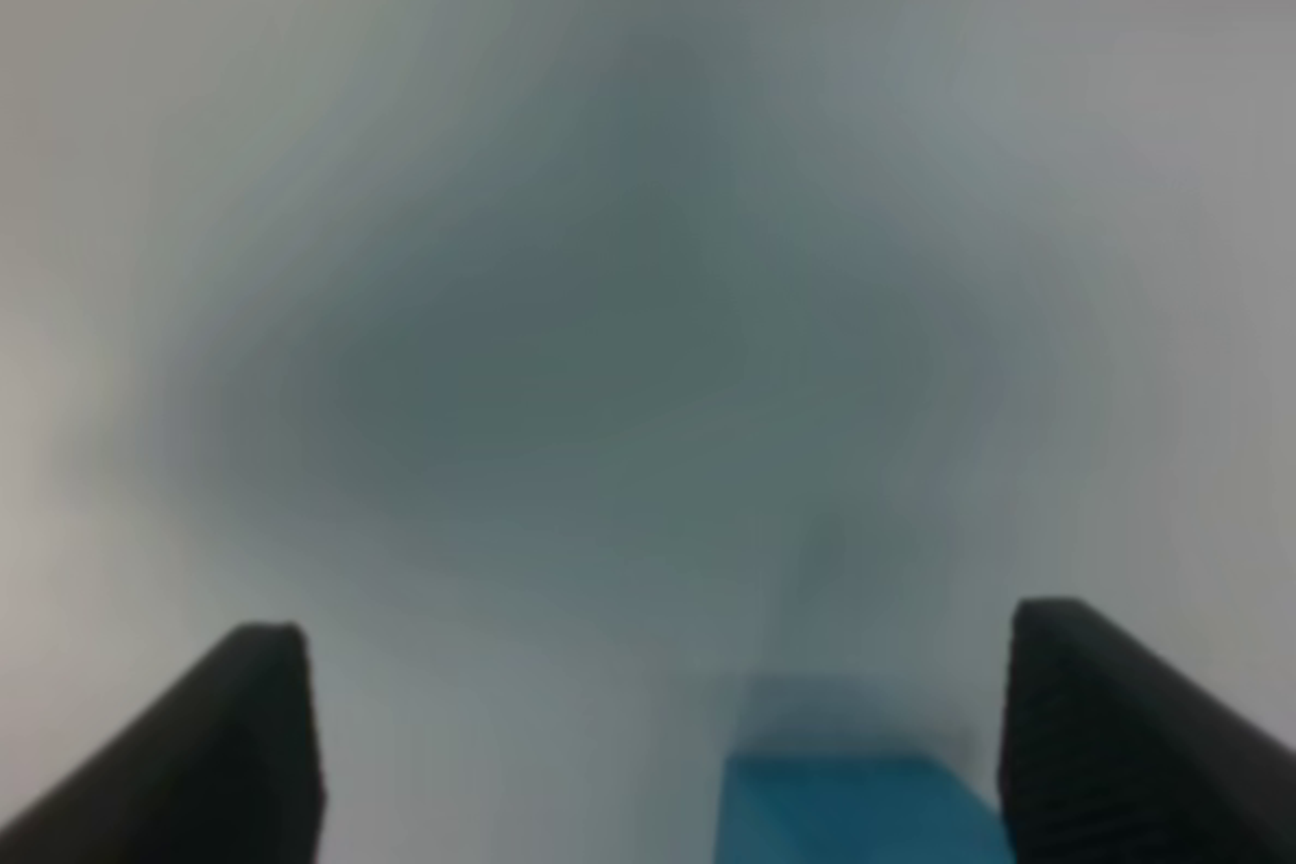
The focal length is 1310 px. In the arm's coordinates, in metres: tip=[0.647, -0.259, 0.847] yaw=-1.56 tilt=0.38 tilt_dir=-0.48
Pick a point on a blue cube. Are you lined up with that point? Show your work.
Blue cube: at (860, 810)
Going straight down, the gripper lands at: (527, 522)
Gap right in the picture: about 0.052 m
Gap up in the picture: about -0.046 m
Picture right, in the arm's axes = (cos(yaw), sin(yaw)) = (cos(-1.56), sin(-1.56)) = (0.011, -1.000)
Picture up, in the arm's axes = (-sin(yaw), cos(yaw)) = (1.000, 0.011)
Move = gap right * picture right + gap up * picture up = 0.052 * (0.011, -1.000) + (-0.046) * (1.000, 0.011) = (-0.045, -0.053) m
Target = tip + move = (0.647, -0.259) + (-0.045, -0.053) = (0.602, -0.312) m
Length of the move = sqrt((-0.045)^2 + (-0.053)^2) = 0.070 m
Lined up (within 0.02 m)? 0.070 >= 0.02, so no
